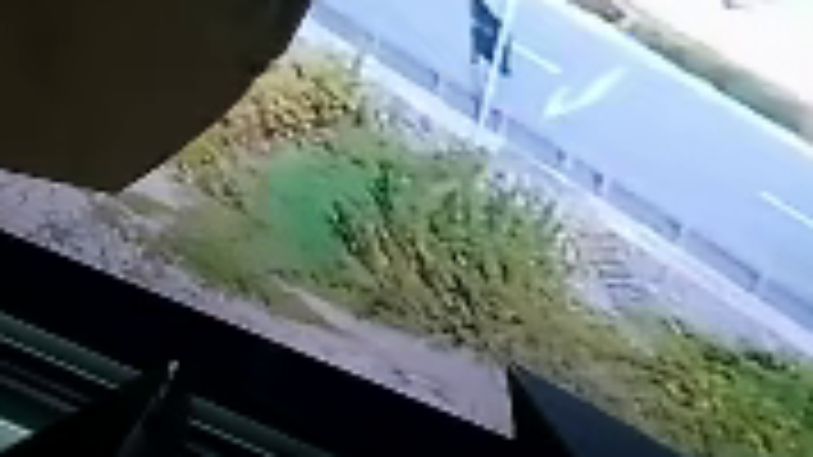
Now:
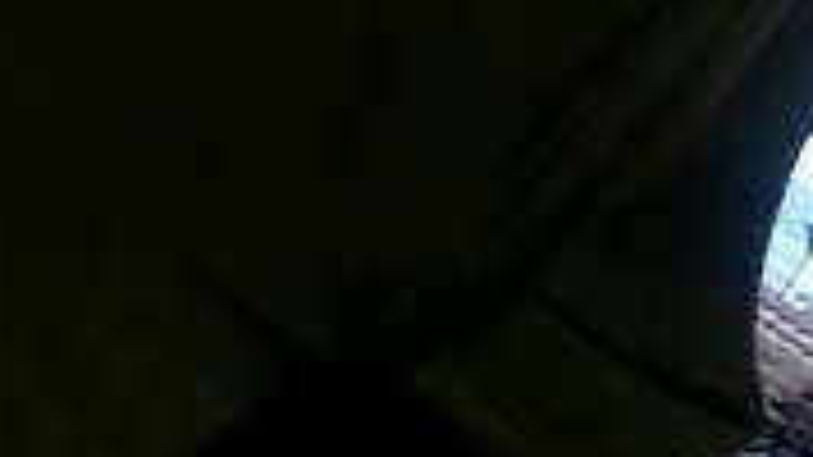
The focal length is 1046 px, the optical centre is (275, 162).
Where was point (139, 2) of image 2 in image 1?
out of view
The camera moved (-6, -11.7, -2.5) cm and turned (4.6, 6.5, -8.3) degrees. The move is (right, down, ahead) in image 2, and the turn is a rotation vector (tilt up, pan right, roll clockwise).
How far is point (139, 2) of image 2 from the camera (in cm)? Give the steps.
Same point in image 1: out of view, so can't triangulate
Estimated depth ≈ 22.6 cm
